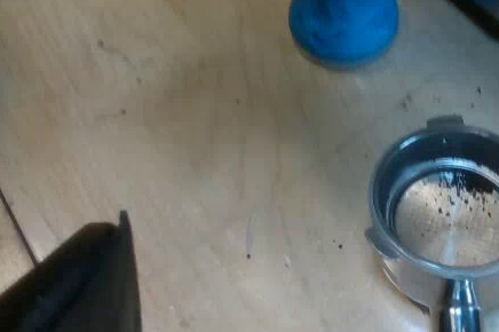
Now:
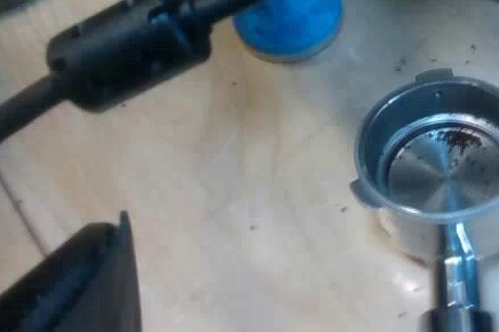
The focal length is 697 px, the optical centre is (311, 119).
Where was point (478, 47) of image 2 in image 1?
[484, 91]
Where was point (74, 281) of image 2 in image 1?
on the gripper
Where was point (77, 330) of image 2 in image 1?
on the gripper
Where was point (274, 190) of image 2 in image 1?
[272, 219]
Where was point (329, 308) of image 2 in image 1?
out of view
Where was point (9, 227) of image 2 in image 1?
out of view
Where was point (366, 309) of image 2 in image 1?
out of view
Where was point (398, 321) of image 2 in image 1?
out of view
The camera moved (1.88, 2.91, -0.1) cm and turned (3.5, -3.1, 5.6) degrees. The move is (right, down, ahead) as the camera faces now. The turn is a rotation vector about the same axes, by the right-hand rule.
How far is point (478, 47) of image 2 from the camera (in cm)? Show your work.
In image 1: (484, 91)
Lens distortion: small
Corrected for the turn = (484, 91) rotated by (-3.5, 3.1, -5.6) degrees = (523, 115)
Parallax in y = 115 - 47 = 68 px
Pixels from centre = 115 - 119 = -4 px
Depth = (focal length × move down - pixels from centre × move ahead) / parallax = (697 × 2.91 - (-4) × (-0.1)) / 68 = (2028.27 - 0.4) / 68 = 2027.87 / 68 = 29.8 cm
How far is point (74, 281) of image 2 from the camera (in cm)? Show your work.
In image 1: it moves with the camera, so can't triangulate
Estimated depth ≈ 8.4 cm
